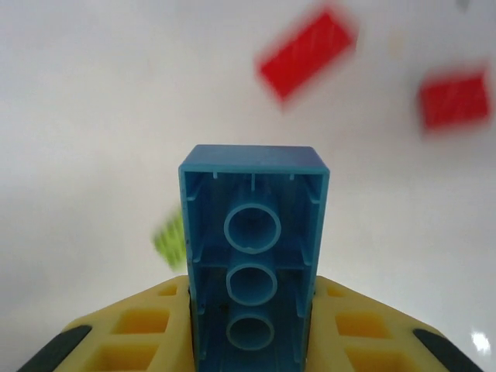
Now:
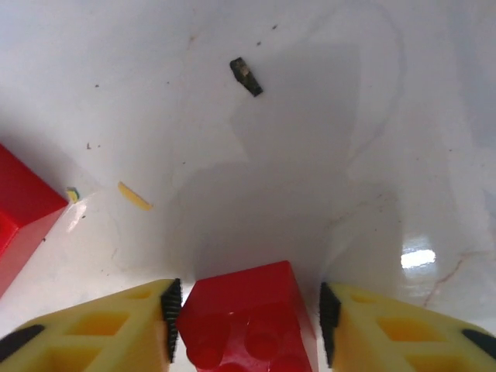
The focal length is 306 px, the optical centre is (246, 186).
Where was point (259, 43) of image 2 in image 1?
out of view
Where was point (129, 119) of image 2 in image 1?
[404, 14]
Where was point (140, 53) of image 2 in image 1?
out of view
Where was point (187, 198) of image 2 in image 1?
[423, 50]
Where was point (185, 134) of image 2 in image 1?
[430, 21]
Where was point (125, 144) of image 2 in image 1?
[398, 24]
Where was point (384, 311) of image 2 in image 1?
on the gripper
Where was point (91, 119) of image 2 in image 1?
[385, 13]
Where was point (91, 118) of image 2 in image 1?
[385, 13]
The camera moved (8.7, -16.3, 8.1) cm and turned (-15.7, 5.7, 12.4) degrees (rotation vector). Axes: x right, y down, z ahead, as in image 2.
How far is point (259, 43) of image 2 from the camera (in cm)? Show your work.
Same point in image 1: out of view, so can't triangulate
Depth: about 7.5 cm
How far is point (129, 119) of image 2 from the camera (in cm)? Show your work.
Same point in image 1: (404, 14)
Lens distortion: small
Without the rotation = (404, 14) rotated by (15.7, -5.7, -12.4) degrees = (343, -144)
Disparity in y = -144 - 119 = -263 px
Pixels from centre = -144 - 186 = -330 px
Depth = (focal length * move down - pixels from centre * move ahead) / disparity = (306 * (-16.3) - (-330) * 8.1) / (-263) = (-4987.8 - (-2673)) / (-263) = -2314.8 / (-263) = 8.8 cm
